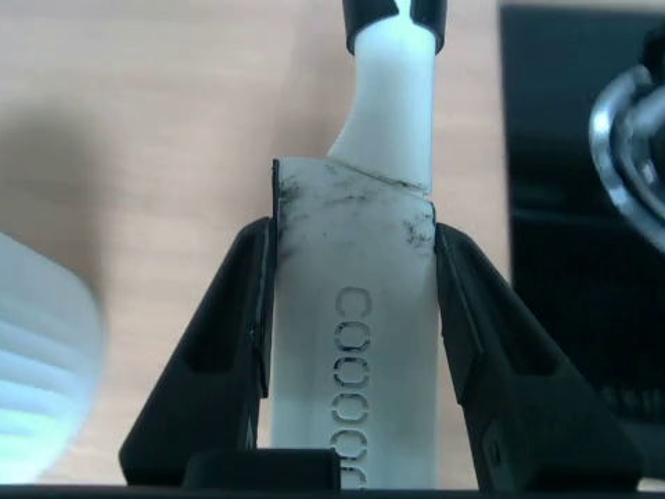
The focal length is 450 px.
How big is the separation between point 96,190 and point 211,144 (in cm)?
10.6

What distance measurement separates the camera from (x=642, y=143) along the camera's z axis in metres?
0.373

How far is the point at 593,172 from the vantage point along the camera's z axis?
1.219 ft

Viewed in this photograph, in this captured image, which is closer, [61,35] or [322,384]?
[322,384]

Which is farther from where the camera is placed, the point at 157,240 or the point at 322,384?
the point at 157,240

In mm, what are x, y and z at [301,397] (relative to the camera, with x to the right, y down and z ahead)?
(-8, 38, 117)

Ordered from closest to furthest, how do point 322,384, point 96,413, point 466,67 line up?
1. point 322,384
2. point 96,413
3. point 466,67

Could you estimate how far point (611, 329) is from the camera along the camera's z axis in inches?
12.62

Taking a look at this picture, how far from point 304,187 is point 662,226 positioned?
34.0 cm

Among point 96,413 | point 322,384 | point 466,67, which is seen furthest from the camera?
point 466,67

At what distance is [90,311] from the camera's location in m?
0.322

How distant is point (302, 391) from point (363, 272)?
35 mm

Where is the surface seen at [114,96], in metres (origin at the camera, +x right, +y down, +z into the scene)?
(-0.213, -0.149, 0.437)

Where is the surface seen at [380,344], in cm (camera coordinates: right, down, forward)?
(1.2, 2.5, 11.9)

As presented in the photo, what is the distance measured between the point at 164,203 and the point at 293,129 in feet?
0.426

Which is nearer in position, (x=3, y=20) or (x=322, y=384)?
(x=322, y=384)

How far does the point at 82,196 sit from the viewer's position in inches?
15.10

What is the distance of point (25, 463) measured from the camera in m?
0.267

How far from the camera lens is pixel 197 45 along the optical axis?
45.8 centimetres

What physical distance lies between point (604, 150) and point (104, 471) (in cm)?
45.2

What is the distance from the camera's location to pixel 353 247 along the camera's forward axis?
0.122 meters

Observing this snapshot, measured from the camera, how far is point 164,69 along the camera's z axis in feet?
1.470

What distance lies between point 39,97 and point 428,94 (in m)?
0.454
